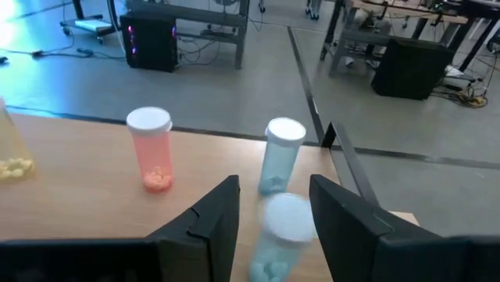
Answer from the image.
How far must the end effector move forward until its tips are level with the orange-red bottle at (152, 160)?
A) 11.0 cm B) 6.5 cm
B
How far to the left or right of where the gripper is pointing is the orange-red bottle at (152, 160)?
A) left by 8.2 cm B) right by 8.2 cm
A
